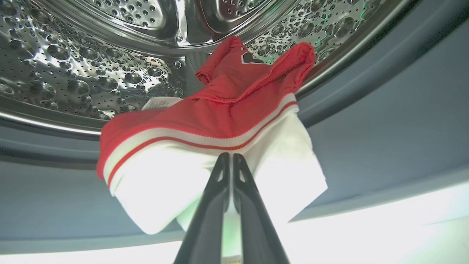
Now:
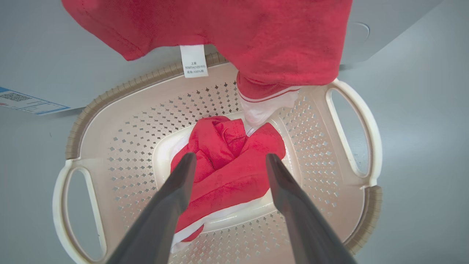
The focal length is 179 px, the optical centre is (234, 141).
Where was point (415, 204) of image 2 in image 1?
out of view
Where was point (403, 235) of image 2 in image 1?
out of view
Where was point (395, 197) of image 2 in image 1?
out of view
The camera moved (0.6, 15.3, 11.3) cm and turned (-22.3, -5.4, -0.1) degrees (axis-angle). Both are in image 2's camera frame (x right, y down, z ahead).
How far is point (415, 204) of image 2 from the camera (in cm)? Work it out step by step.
Same point in image 1: out of view, so can't triangulate
Depth by eye ~ 37.5 cm
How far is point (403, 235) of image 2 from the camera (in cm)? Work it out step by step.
Same point in image 1: out of view, so can't triangulate
Depth by eye ~ 36.4 cm
